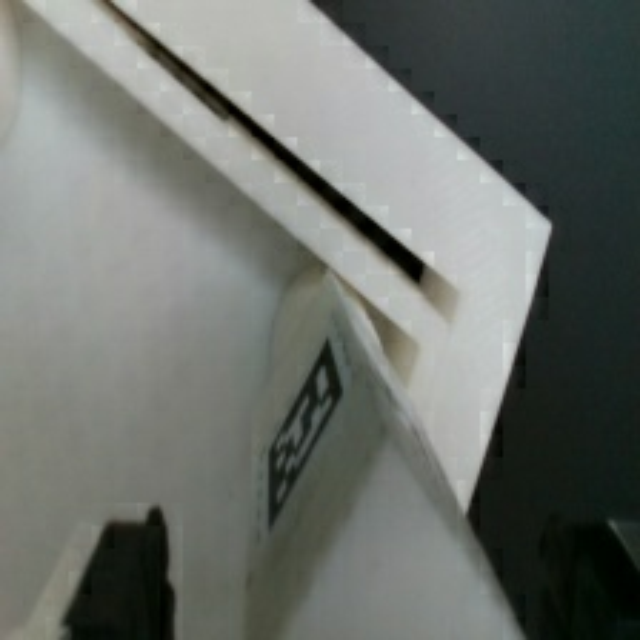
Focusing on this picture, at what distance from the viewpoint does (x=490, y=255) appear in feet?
0.40

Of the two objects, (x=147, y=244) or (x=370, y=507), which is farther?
(x=147, y=244)

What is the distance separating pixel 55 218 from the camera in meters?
0.14

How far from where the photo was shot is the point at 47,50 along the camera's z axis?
0.13 meters

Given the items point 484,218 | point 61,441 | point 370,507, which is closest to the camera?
point 370,507

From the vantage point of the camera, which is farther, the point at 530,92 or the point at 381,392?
the point at 530,92

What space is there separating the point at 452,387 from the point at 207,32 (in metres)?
0.08

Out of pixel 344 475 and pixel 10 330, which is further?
pixel 10 330

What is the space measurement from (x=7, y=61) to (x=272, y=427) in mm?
99

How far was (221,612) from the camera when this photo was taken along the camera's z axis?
0.16m

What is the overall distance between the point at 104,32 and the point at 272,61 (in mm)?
40

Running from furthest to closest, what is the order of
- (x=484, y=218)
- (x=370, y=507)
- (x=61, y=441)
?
(x=61, y=441), (x=484, y=218), (x=370, y=507)

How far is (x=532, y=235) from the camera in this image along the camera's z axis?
0.406 feet

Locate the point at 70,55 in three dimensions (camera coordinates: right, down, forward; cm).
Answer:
(-7.3, -4.2, 13.0)

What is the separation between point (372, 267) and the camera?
0.396ft

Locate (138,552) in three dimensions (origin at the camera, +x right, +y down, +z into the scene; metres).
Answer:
(-0.031, 0.022, 0.075)

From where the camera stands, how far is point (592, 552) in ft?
0.25

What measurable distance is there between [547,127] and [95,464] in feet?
0.53

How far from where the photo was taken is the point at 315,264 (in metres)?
0.14

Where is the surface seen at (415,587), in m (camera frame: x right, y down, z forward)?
(0.012, 0.021, 0.062)

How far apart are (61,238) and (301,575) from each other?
0.362ft

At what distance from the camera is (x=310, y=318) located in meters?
0.10
